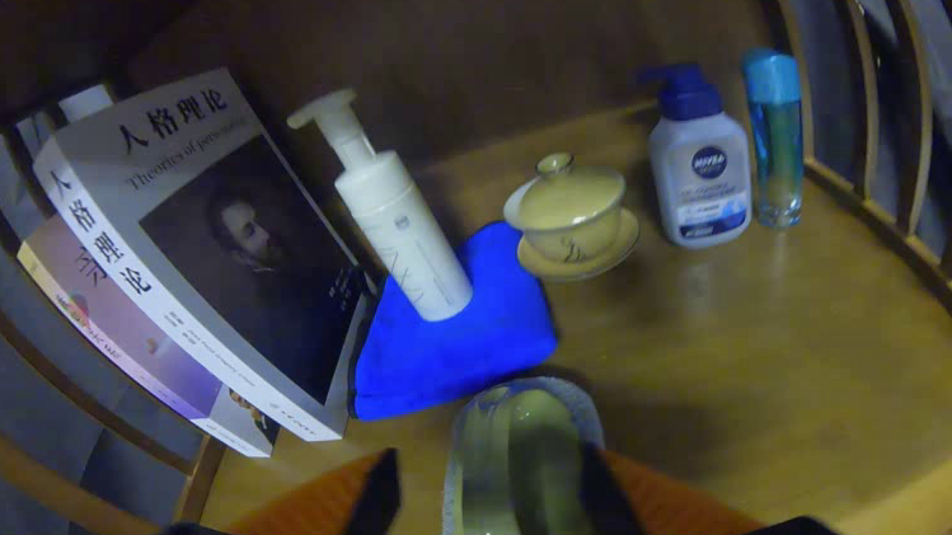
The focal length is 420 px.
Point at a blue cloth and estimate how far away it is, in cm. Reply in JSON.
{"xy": [430, 361], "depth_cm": 24.2}
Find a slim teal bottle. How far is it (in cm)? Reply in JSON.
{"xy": [769, 69], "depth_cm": 15.5}
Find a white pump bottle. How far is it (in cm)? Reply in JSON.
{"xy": [379, 192], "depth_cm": 22.0}
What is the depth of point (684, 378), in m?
0.195
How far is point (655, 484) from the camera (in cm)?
10.6
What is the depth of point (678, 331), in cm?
21.9
